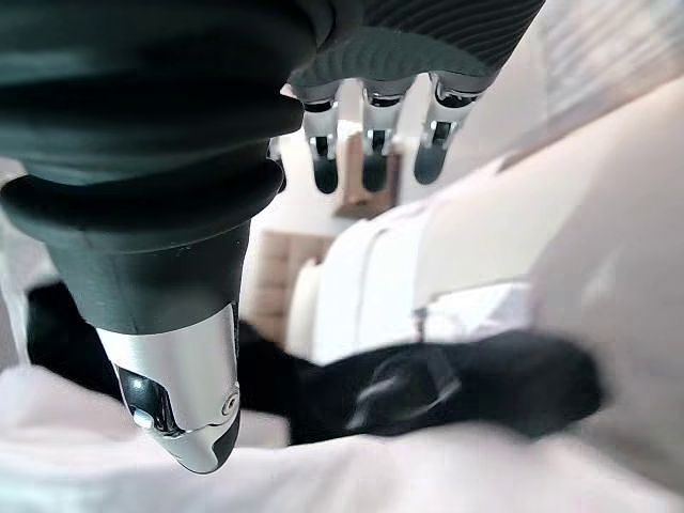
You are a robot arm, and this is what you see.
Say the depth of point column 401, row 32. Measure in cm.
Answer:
~8.4 cm.
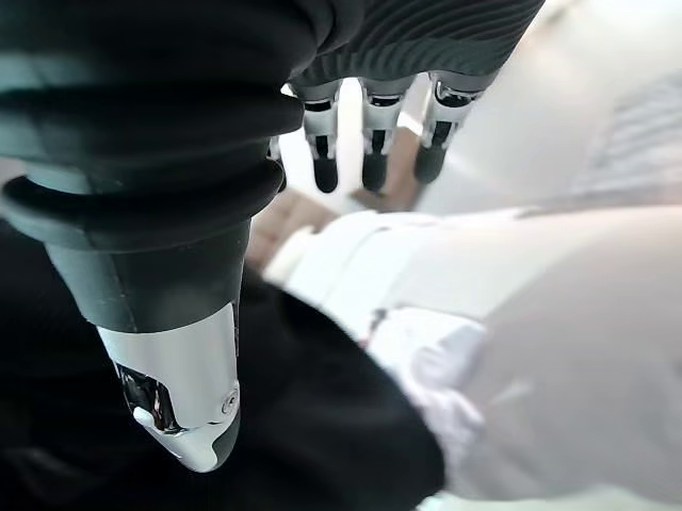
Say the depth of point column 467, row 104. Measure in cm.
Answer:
~13.4 cm.
